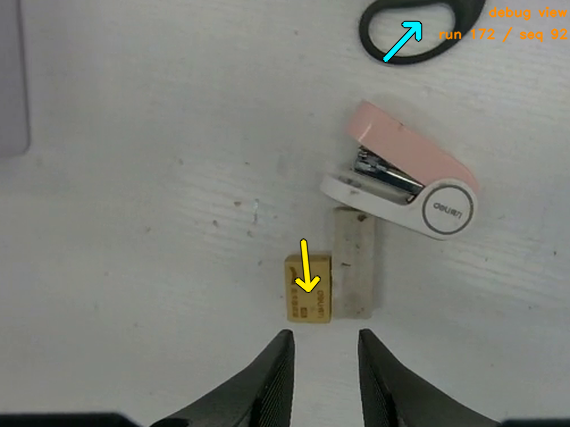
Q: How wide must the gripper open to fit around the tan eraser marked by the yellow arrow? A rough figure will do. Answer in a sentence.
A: The estimated width of the tan eraser marked by the yellow arrow is 22 mm.
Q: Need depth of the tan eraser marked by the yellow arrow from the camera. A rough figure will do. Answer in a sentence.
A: The tan eraser marked by the yellow arrow has a depth from the camera of 218 mm.
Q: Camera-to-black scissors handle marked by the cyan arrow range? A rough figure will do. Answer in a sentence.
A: Looking through the camera, the black scissors handle marked by the cyan arrow is about 185 mm away.
